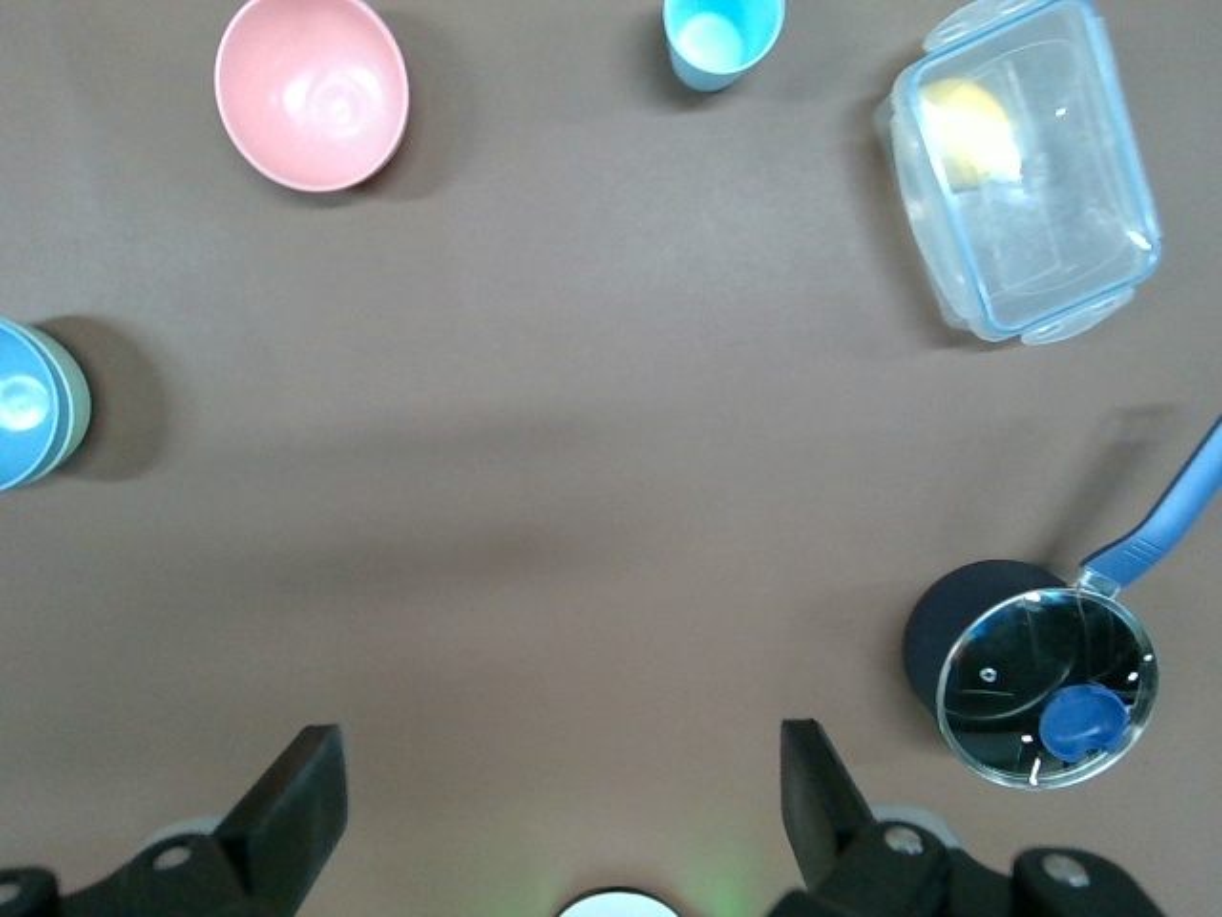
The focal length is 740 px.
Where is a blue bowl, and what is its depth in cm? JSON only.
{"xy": [29, 426], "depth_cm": 58.0}
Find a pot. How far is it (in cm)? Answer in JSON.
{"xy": [1041, 679], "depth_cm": 56.7}
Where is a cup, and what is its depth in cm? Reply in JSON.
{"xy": [722, 39], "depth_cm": 54.7}
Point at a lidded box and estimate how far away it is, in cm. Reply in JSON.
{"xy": [1022, 163], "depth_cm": 53.2}
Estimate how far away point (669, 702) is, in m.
0.664
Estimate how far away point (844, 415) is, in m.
0.610
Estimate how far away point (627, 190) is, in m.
0.574
